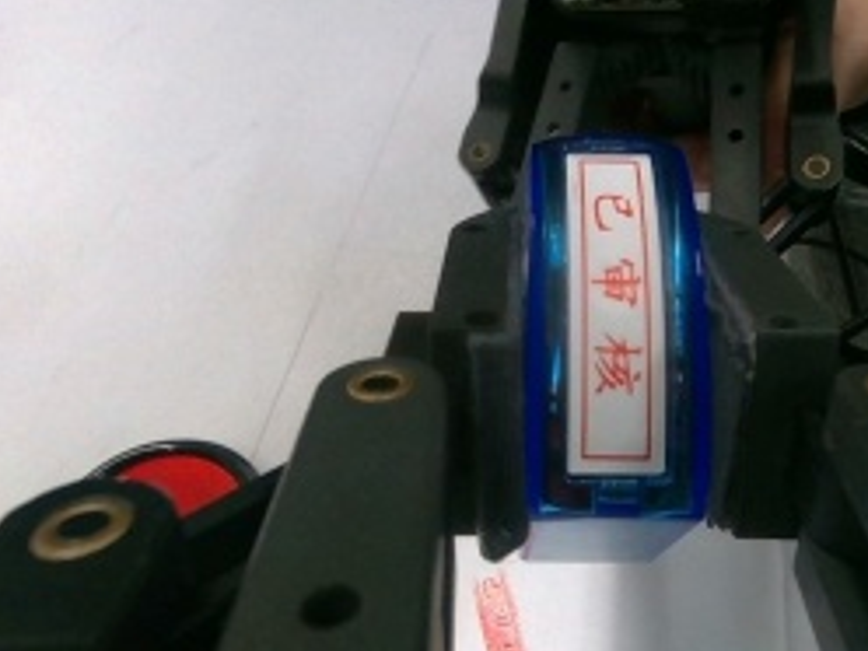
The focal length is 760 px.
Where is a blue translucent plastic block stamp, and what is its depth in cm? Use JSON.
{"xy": [614, 285], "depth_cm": 9.8}
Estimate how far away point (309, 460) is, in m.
0.068
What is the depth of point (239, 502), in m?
0.078
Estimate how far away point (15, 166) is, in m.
0.366
